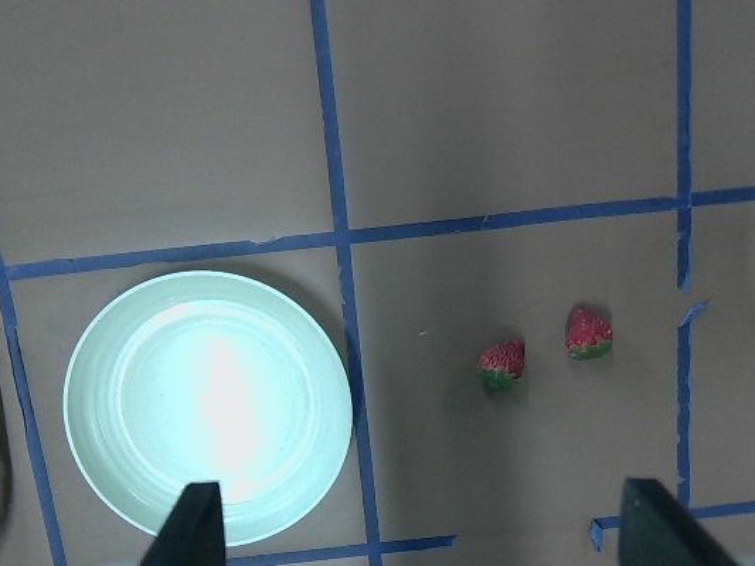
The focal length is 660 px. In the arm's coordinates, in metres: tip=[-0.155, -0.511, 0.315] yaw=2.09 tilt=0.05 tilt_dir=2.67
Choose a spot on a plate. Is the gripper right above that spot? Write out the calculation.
Plate: at (206, 378)
Where the gripper would land: (379, 314)
Offset right in the image ≈ -0.122 m
Offset up in the image ≈ -0.043 m
Image right, in the arm's axes = (cos(yaw), sin(yaw)) = (cos(2.09), sin(2.09)) = (-0.496, 0.868)
Image up, in the arm's axes = (-sin(yaw), cos(yaw)) = (-0.868, -0.496)
Move = offset right × image right + offset up × image up = -0.122 × (-0.496, 0.868) + (-0.043) × (-0.868, -0.496) = (0.098, -0.085) m
New position = tip + move = (-0.155, -0.511) + (0.098, -0.085) = (-0.057, -0.596) m
Length of the move = √(0.098² + (-0.085)²) = 0.130 m
Lined up (within 0.02 m)? 0.130 ≥ 0.02, so no
